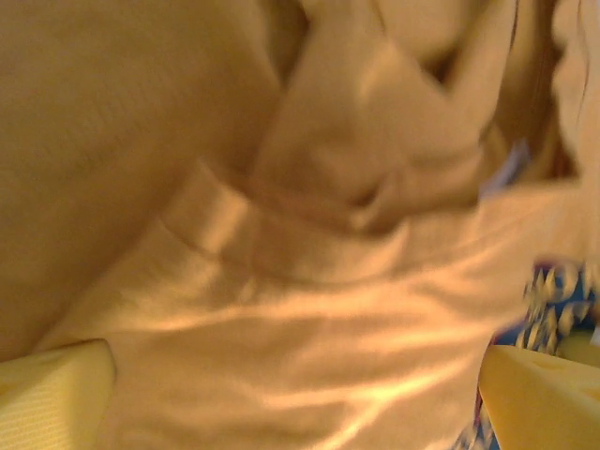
- Out of point (321, 237) and point (441, 181), which one is the farther away?
= point (441, 181)
- Tell me the distance from the camera to point (168, 162). Give it in millimetres.
= 97
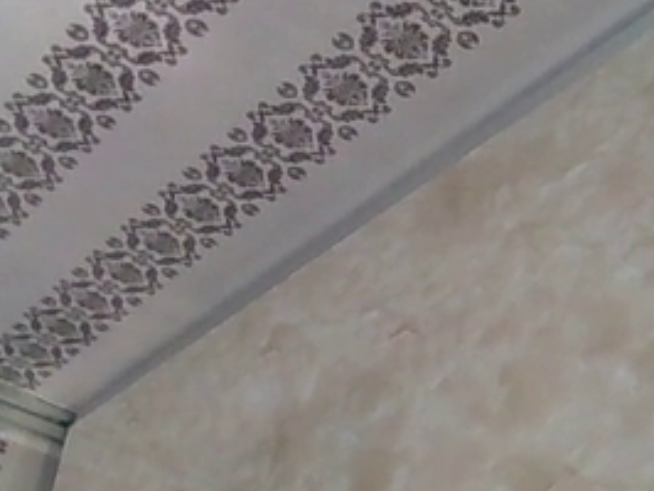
- Out of point (429, 204) and point (441, 406), which one is the farther away?
= point (429, 204)
- Tell me the distance from the camera to point (220, 290). Give it in millimetres.
= 850
